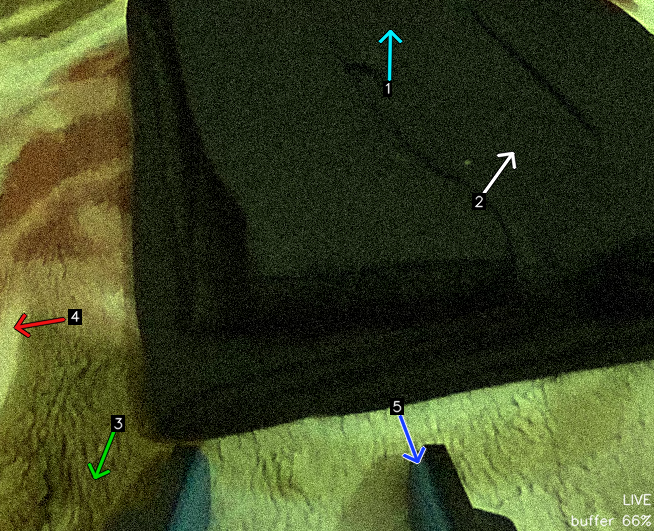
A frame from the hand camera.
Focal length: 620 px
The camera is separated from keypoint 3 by eleven centimetres.
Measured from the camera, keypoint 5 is eleven centimetres away.
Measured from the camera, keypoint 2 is fifteen centimetres away.
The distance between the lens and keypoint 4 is fourteen centimetres.
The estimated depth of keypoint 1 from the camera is nineteen centimetres.
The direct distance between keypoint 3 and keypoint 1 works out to sixteen centimetres.
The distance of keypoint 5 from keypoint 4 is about ten centimetres.
